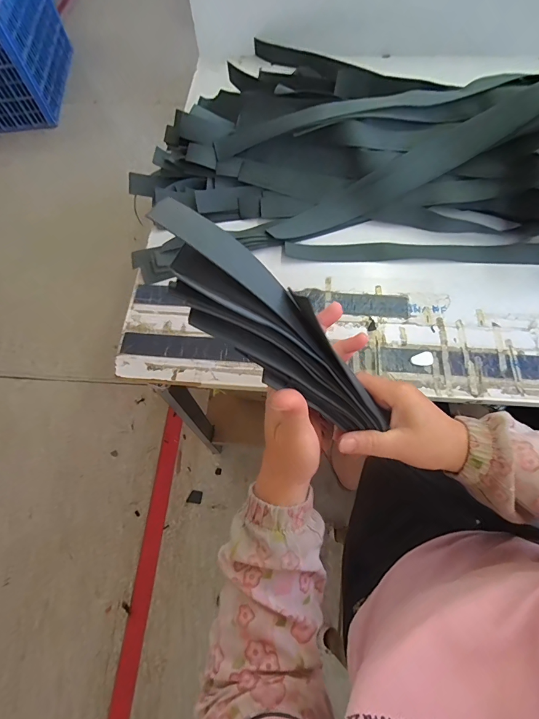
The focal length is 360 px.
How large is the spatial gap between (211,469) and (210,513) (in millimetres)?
131

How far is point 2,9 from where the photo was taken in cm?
153.8

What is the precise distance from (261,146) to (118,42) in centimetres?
216.0

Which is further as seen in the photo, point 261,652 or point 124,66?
point 124,66

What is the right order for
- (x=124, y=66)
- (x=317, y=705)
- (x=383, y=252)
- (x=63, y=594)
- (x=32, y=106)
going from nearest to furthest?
(x=317, y=705) < (x=383, y=252) < (x=63, y=594) < (x=32, y=106) < (x=124, y=66)

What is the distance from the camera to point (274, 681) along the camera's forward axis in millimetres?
278

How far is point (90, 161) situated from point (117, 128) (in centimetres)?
26.1

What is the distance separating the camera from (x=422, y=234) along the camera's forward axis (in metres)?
0.630

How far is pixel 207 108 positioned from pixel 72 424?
107.1cm

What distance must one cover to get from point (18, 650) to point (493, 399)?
4.300ft

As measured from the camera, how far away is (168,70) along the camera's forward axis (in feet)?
6.664

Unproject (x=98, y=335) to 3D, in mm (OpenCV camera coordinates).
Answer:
(-650, -90, 1366)

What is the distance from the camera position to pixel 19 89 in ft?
5.607

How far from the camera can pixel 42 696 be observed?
924 millimetres

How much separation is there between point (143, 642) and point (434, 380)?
3.459ft

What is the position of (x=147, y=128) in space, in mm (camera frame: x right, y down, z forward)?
(-707, -1337, 2077)

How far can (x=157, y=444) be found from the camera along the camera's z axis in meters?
1.239

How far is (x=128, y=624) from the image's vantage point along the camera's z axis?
1010 millimetres

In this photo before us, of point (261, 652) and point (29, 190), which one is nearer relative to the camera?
point (261, 652)

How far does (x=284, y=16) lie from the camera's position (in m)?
0.804

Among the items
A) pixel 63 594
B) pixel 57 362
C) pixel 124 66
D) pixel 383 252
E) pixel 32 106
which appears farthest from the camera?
pixel 124 66

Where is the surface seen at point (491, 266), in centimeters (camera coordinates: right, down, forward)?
(37.2, -15.5, 60.2)

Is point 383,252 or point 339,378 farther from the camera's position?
point 383,252
